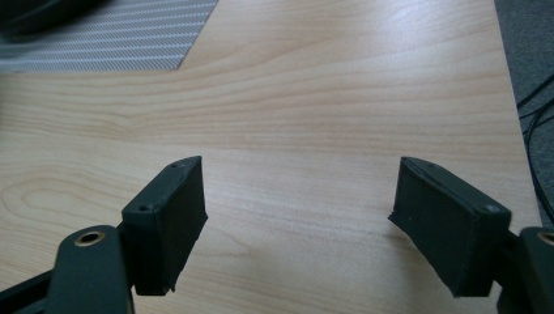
1. Who is nearer to the camera, the spot at column 256, row 185 or the mat at column 124, row 35? Tell me briefly.
Closer: the spot at column 256, row 185
2. How far away does the spot at column 128, row 136 sit from the point where this was shot? Tell me briefly.
It's about 0.176 m away.
3. What's the distance between the mat at column 124, row 35 and the spot at column 128, row 136? Tell me briefly.
0.122 m
4. I want to know how far the spot at column 15, row 32 is from the camera. Tell me briefly.
Maybe 0.299 m.
5. Depth reading at the spot at column 85, row 56? Tell me briefly.
The camera is 0.244 m from the spot at column 85, row 56.
6. Give me the depth of the spot at column 412, row 73. Tell me briefly.
I'd estimate 0.145 m.
7. What distance separates the spot at column 286, row 123 from the camera? Tell me briefly.
It's 0.150 m away.
